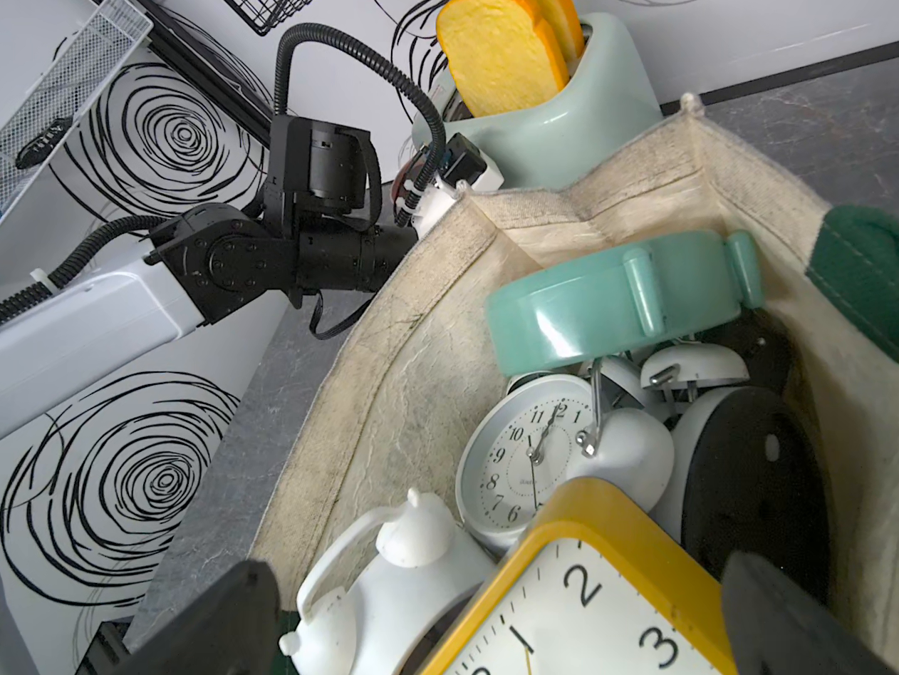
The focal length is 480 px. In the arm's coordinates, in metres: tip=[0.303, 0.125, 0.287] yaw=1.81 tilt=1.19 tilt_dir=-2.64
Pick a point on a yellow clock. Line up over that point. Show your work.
Yellow clock: pixel (586, 646)
Where the gripper would land: (631, 623)
Error right in the image: about -0.016 m
Error up in the image: about -0.005 m
Image right, in the arm's axes = (cos(yaw), sin(yaw)) = (cos(1.81), sin(1.81)) = (-0.237, 0.972)
Image up, in the arm's axes = (-sin(yaw), cos(yaw)) = (-0.972, -0.237)
Move = error right * image right + error up * image up = -0.016 * (-0.237, 0.972) + (-0.005) * (-0.972, -0.237) = (0.009, -0.014) m
Target = tip + move = (0.303, 0.125) + (0.009, -0.014) = (0.312, 0.111) m
Distance to move = sqrt(0.009^2 + (-0.014)^2) = 0.017 m
Lined up already (within 0.02 m)? 0.017 < 0.02, so yes
